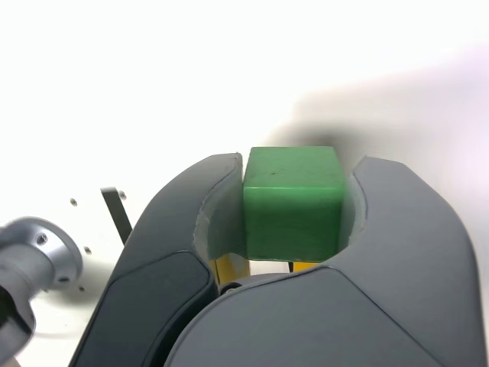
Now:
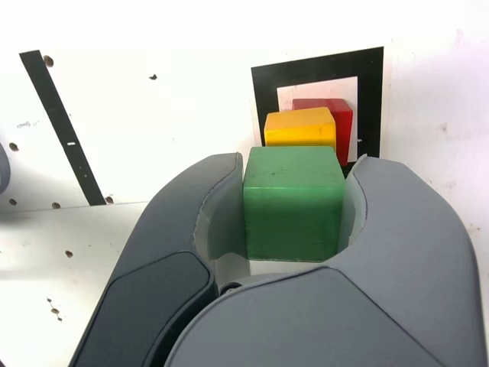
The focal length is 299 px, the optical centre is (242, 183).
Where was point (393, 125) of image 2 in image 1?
hidden
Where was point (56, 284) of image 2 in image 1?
hidden
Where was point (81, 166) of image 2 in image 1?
hidden
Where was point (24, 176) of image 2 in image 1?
[93, 269]
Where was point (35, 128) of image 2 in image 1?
[106, 237]
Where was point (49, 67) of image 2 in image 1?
[122, 198]
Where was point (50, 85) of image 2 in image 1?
[122, 210]
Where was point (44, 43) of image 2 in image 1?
[121, 183]
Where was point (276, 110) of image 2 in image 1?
hidden
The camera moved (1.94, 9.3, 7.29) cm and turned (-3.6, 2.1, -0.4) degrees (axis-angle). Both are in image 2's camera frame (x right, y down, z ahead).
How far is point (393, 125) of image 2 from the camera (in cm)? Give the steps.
Same point in image 1: hidden, so can't triangulate
Estimated depth ≈ 23.9 cm
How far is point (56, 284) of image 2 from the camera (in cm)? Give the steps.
Same point in image 1: hidden, so can't triangulate
Estimated depth ≈ 37.6 cm
